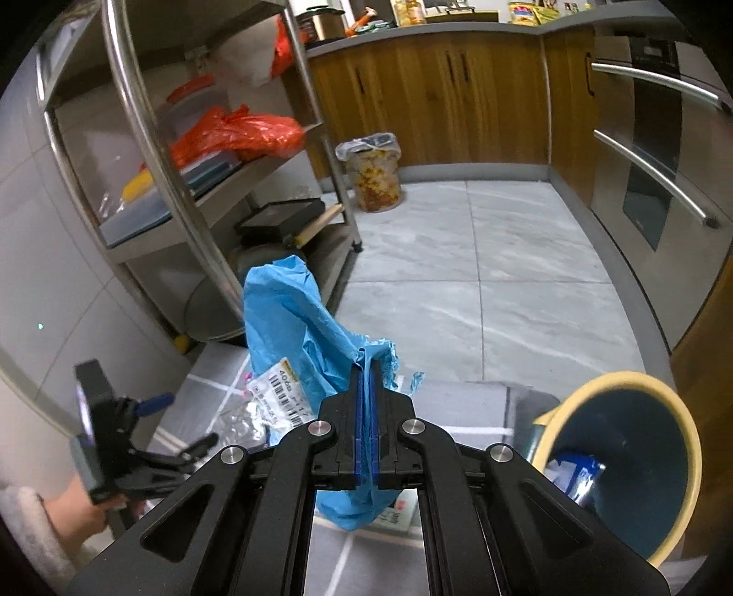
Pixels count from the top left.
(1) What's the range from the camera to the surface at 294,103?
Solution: 110.3 cm from the camera.
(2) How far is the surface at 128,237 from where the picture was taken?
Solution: Estimated at 35.0 cm.
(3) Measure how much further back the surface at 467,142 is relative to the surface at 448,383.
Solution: Close to 76.2 cm.
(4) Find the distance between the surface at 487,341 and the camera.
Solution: 60.9 cm, roughly.
